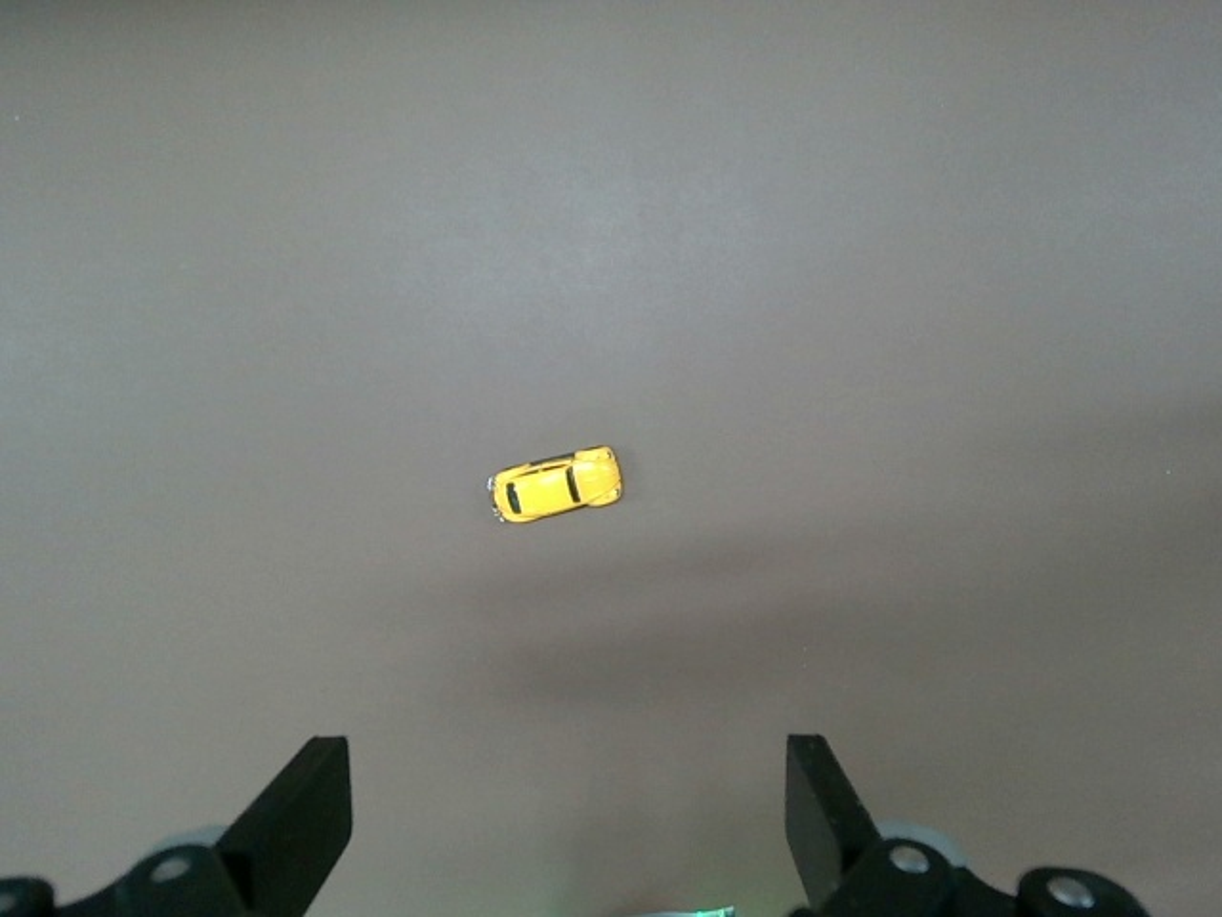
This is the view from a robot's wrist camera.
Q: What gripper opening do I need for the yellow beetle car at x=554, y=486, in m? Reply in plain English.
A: The real width of the yellow beetle car at x=554, y=486 is roughly 0.045 m.
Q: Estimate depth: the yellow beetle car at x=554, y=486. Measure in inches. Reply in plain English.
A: The yellow beetle car at x=554, y=486 is at a depth of 23.5 in.
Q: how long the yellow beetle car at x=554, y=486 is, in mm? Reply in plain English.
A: The overall length of the yellow beetle car at x=554, y=486 works out to 107 mm.
